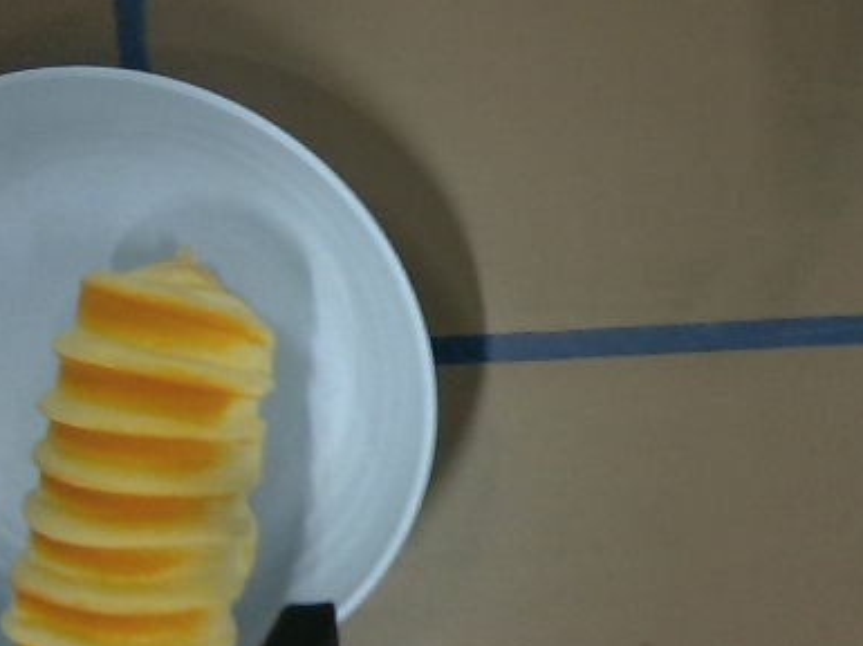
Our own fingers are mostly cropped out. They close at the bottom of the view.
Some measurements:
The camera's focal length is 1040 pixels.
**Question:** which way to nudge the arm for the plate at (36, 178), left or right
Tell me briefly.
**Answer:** Easy: left.

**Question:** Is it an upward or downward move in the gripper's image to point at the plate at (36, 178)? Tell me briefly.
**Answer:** Direction: up.

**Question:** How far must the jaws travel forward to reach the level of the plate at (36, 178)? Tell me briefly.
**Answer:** Close to 20.7 cm.

